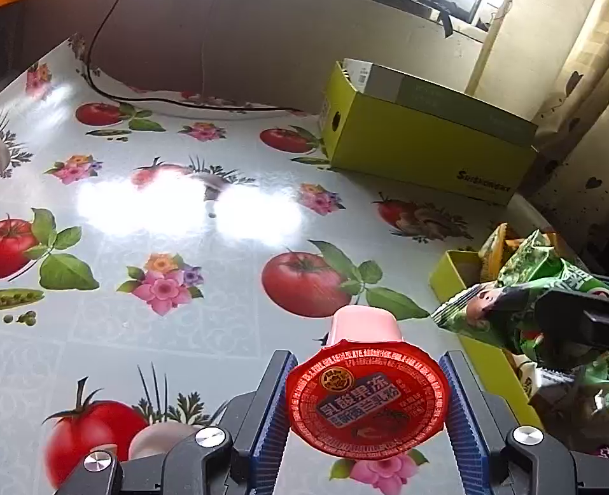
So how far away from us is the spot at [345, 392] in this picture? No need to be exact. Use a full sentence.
Looking through the camera, the spot at [345, 392] is about 10 cm away.
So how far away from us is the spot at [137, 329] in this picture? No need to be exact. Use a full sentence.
Looking through the camera, the spot at [137, 329] is about 22 cm away.
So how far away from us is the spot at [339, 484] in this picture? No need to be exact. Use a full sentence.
Looking through the camera, the spot at [339, 484] is about 18 cm away.
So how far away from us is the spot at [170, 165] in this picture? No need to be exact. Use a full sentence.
Looking through the camera, the spot at [170, 165] is about 37 cm away.
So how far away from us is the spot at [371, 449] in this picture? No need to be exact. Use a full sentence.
Looking through the camera, the spot at [371, 449] is about 10 cm away.
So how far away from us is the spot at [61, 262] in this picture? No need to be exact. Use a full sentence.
Looking through the camera, the spot at [61, 262] is about 24 cm away.
